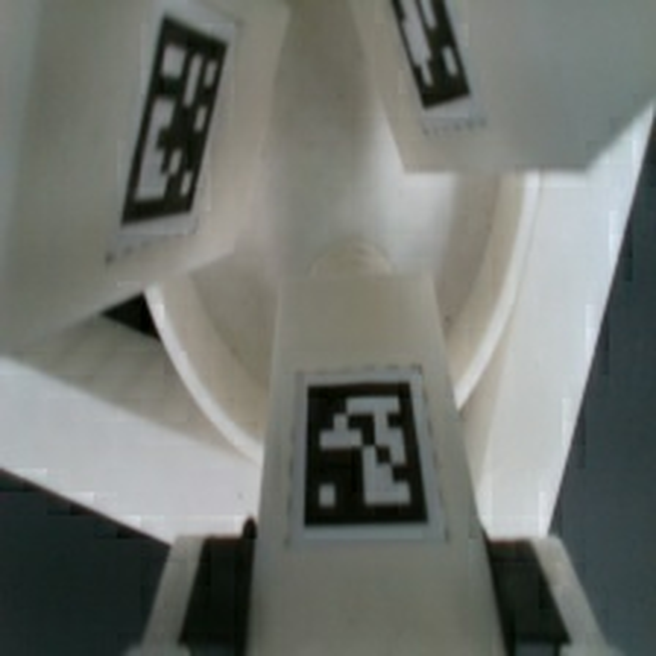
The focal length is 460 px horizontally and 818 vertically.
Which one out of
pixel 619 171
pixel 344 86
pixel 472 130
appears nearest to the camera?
pixel 472 130

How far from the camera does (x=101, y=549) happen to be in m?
0.171

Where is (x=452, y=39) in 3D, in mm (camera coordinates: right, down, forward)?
(18, -24, 71)

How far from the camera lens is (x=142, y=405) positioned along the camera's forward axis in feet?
0.425

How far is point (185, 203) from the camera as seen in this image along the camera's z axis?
0.305 ft

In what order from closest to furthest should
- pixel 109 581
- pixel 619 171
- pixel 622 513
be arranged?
pixel 619 171
pixel 622 513
pixel 109 581

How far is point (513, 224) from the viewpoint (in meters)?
0.113

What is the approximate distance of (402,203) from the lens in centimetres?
13.2

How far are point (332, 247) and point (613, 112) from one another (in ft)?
0.300

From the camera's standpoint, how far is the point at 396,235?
13.4cm

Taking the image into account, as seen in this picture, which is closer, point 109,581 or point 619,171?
point 619,171

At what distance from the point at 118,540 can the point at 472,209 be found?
5.48 inches

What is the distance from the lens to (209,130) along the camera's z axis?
0.309 feet

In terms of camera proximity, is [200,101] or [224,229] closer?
[200,101]

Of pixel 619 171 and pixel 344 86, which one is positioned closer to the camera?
pixel 619 171

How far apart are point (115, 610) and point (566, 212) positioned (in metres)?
0.170

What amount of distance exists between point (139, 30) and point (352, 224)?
7.4 cm

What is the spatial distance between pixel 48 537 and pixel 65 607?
0.058ft

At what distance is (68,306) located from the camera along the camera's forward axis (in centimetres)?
6.9

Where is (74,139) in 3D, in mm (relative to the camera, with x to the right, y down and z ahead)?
(-35, -14, 63)

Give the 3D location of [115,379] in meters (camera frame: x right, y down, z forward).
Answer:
(-0.062, 0.009, 0.134)

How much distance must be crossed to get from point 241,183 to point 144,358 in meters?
0.053

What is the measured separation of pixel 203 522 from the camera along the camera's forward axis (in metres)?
0.132
